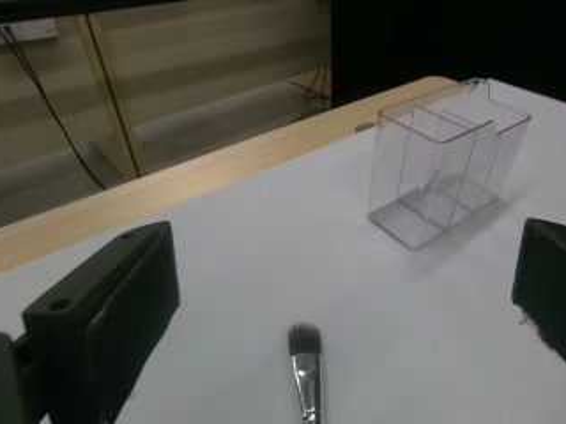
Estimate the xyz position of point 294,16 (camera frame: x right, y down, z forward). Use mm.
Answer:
(49, -808, 1583)

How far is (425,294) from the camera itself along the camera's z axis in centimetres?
27.2

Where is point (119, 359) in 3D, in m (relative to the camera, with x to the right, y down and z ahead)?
(-0.028, 0.026, 0.068)

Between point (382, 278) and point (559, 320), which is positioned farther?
point (382, 278)

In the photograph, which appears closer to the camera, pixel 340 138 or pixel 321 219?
pixel 321 219

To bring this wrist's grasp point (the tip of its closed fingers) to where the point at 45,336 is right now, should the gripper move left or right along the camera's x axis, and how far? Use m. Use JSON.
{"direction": "left", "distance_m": 0.052}

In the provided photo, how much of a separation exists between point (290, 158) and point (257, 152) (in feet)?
0.143

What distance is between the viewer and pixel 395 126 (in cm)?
27.0

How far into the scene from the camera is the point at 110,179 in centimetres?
159.9

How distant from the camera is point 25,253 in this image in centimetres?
35.5

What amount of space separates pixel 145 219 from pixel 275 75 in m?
1.458

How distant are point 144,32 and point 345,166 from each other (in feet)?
3.852

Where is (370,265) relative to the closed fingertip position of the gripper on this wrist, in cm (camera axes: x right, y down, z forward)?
(5.1, 3.4, 18.3)

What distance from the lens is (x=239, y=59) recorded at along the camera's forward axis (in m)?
1.538

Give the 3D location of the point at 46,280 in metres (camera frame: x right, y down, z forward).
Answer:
(-0.176, 0.051, 0.298)

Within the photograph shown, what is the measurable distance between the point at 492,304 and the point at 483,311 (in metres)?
0.011

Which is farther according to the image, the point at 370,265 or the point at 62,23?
the point at 62,23

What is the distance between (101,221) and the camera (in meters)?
0.386

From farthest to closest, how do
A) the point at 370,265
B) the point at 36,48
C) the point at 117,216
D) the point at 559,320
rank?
1. the point at 36,48
2. the point at 117,216
3. the point at 370,265
4. the point at 559,320

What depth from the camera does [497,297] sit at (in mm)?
266

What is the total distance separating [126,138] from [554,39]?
1.345 metres

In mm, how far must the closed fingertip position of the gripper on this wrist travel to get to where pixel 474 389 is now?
171

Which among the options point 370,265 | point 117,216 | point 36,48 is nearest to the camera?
point 370,265

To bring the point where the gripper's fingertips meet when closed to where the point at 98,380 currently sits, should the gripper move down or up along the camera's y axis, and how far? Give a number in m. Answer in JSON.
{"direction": "down", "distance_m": 0.019}

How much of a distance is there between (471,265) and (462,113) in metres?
0.137

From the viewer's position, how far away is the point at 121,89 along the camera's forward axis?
53.34 inches

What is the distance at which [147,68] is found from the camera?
136.3 cm
